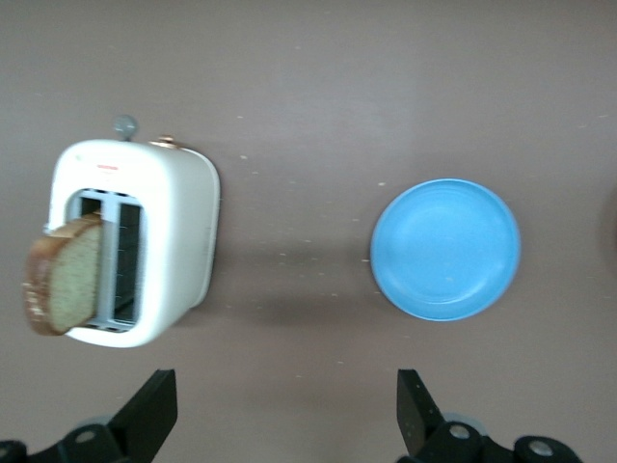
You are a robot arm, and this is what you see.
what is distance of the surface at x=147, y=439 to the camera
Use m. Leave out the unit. 0.124
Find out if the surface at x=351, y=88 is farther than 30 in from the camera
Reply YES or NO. NO
